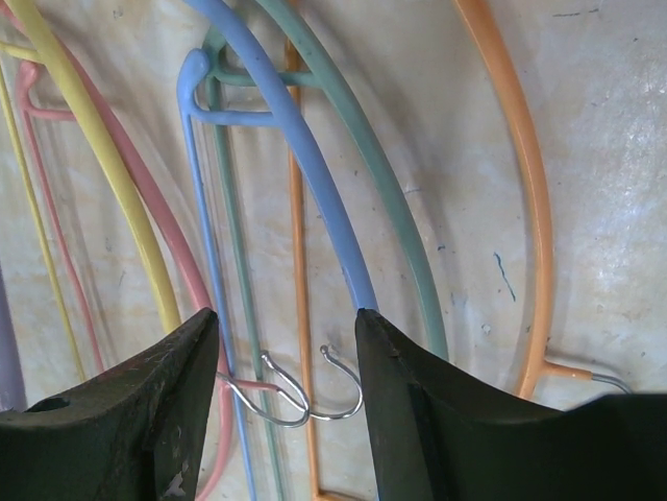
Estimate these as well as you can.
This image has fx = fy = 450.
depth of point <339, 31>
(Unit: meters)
Approximately 0.174 m.
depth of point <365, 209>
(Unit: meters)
Approximately 0.205 m.
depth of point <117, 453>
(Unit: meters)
Approximately 0.062 m.
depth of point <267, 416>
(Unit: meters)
Approximately 0.294 m.
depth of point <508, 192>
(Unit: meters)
Approximately 0.181 m.
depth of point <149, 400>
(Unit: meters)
Approximately 0.077 m.
